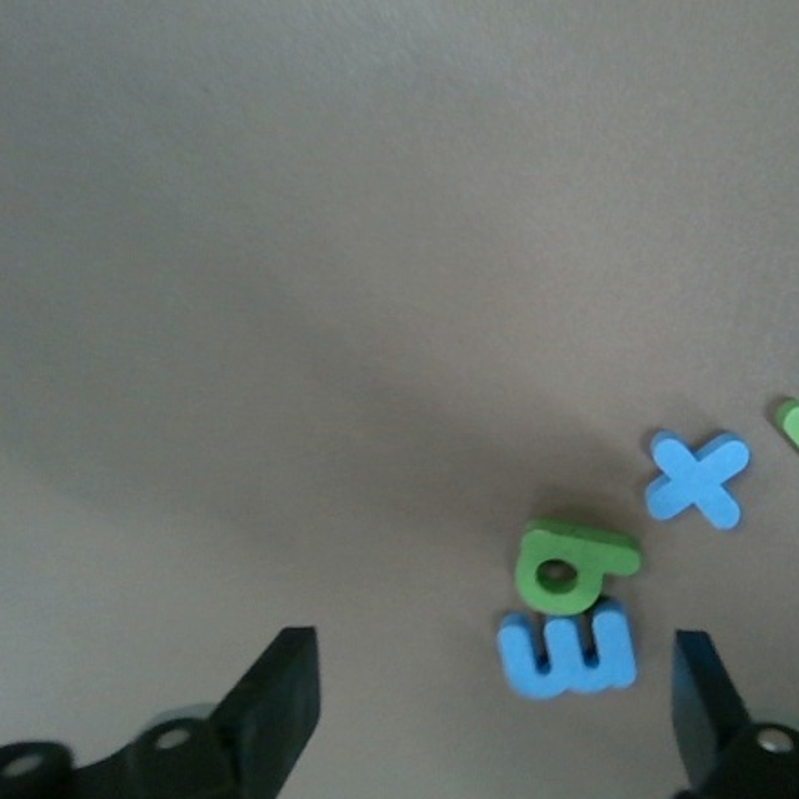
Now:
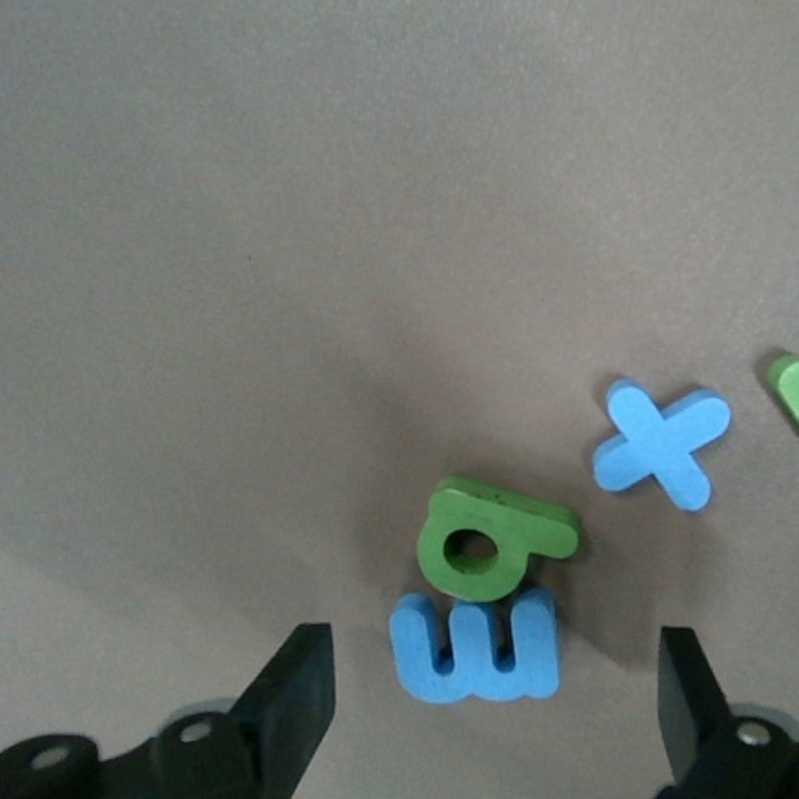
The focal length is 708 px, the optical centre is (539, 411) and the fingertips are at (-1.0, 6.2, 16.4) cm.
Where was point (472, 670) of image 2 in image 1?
[565, 670]
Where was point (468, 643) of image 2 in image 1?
[561, 648]
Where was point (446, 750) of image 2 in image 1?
[550, 736]
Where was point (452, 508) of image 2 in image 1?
[539, 544]
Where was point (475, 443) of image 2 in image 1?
[553, 490]
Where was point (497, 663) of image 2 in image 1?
[585, 663]
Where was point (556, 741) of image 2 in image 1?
[638, 722]
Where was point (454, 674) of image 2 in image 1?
[551, 674]
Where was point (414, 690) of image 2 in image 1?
[520, 690]
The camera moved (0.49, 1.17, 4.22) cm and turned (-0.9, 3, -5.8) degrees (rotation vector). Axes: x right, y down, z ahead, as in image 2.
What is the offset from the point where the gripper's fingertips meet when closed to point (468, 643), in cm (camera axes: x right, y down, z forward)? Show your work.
Match in image 1: (561, 648)
Lens distortion: small
Corrected for the turn = (561, 648) rotated by (0.9, -3, 5.8) degrees = (501, 635)
Disparity in x = 501 - 468 = 33 px
Pixels from centre = 501 - 539 = -38 px
Depth = (focal length · move right - pixels from centre · move ahead) / disparity = (708 · 0.49 - (-38) · 4.22) / 33 = (346.92 - (-160.36)) / 33 = 507.28 / 33 = 15.4 cm
Right of the camera = (x - centre x) · depth / focal length = (468 - 539) · 15.4 / 708 = -1.5 cm
Down from the camera = (y - centre y) · depth / focal length = (643 - 411) · 15.4 / 708 = 5.0 cm
From the fingertips = (right, down, depth) - fingertips = (-1.5, 5.0, 15.4) - (-1.0, 6.2, 16.4) = (-0.5, -1.2, -1.0) cm
Would closing now pinch that exact spot? maybe
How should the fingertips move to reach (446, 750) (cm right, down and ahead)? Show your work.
Match in image 1: (550, 736)
Lens distortion: small
Corrected for the turn = (550, 736) rotated by (0.9, -3, 5.8) degrees = (481, 721)
Disparity in x = 481 - 446 = 35 px
Pixels from centre = 481 - 539 = -58 px
Depth = (focal length · move right - pixels from centre · move ahead) / disparity = (708 · 0.49 - (-58) · 4.22) / 35 = (346.92 - (-244.76)) / 35 = 591.68 / 35 = 16.9 cm
Right of the camera = (x - centre x) · depth / focal length = (446 - 539) · 16.9 / 708 = -2.2 cm
Down from the camera = (y - centre y) · depth / focal length = (750 - 411) · 16.9 / 708 = 8.1 cm
From the fingertips = (right, down, depth) - fingertips = (-2.2, 8.1, 16.9) - (-1.0, 6.2, 16.4) = (-1.2, 1.9, 0.5) cm
Would closing now pinch that exact spot? no
